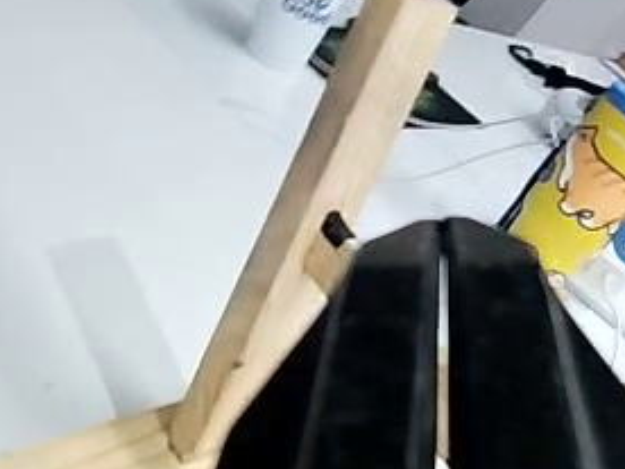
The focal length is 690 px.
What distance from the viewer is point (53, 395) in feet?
1.108

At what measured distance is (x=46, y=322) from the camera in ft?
1.220

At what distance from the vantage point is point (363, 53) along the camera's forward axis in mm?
188

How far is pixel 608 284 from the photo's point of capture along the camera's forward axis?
638mm

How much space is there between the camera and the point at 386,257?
0.082 meters

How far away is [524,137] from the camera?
1.014 meters

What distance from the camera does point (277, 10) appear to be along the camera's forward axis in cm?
72.2

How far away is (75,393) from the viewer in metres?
0.344
